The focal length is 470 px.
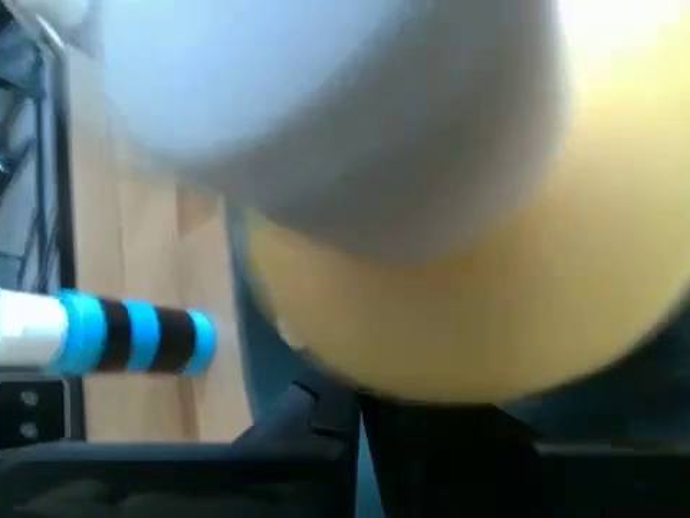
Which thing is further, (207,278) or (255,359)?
(207,278)

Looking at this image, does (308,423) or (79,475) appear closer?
(79,475)

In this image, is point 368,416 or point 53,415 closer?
point 368,416

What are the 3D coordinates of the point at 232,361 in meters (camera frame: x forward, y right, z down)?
(0.229, -0.056, 0.051)

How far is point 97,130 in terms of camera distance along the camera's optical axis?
1.116 ft

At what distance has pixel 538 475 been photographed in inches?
1.45

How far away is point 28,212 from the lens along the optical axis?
210.3 cm

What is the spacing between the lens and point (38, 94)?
2301mm

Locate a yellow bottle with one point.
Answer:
(499, 259)

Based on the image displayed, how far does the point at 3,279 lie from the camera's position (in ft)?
6.604

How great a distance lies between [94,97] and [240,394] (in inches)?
10.76

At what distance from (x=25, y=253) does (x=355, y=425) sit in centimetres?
245.7

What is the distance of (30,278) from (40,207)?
1.080 ft

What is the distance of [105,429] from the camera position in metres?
0.266

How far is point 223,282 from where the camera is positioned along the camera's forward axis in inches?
9.56

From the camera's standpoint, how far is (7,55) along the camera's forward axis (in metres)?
2.271

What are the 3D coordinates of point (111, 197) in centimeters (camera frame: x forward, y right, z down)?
(31.2, -16.1, -4.2)

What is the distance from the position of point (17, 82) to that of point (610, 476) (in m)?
3.015
